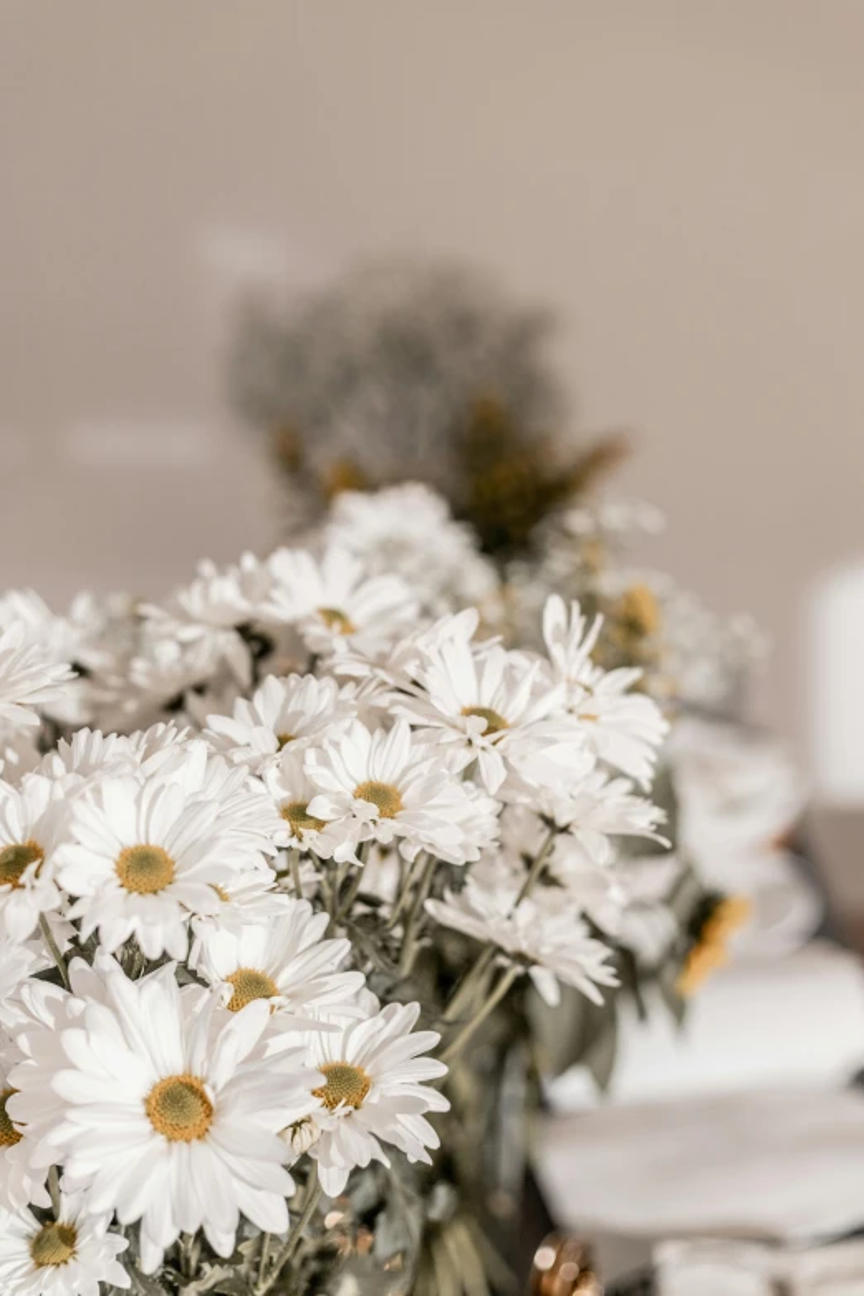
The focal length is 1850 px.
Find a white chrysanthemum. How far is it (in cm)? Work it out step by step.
Pixel: (169, 1111)
Endpoints: (33, 1028), (285, 1204)
Apparent size = sqrt((285 - 33)**2 + (1204 - 1028)**2) = 307 px
Real size ~ 6.5 cm
Distance = focal length * real size / apparent size = 1850 * 6.5 / 307 = 39.2 cm
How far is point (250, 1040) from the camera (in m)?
0.40
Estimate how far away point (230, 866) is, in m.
0.41
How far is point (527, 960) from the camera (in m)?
0.50
